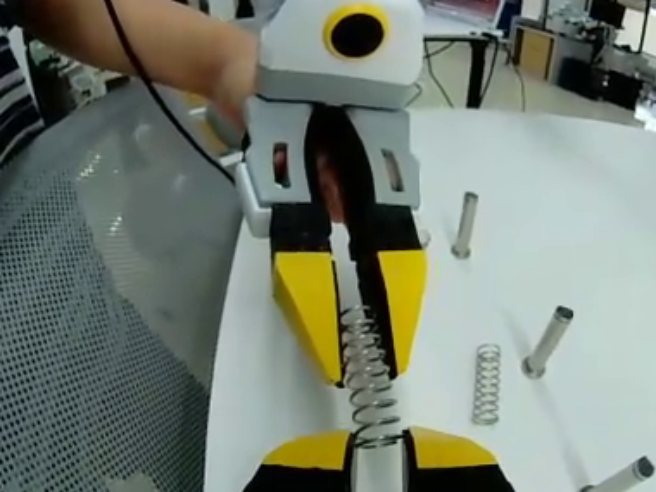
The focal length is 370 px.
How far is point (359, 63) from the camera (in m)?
0.14
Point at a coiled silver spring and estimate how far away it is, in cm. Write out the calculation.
Position in the image: (365, 372)
Endpoints: (343, 381), (387, 372)
Apparent size = sqrt((387 - 343)^2 + (381 - 372)^2) = 45 px
Real size ≈ 1.6 cm
Depth = focal length * real size / apparent size = 370 * 1.6 / 45 = 13.2 cm
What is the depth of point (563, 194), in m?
0.39
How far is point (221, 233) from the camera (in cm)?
33.0
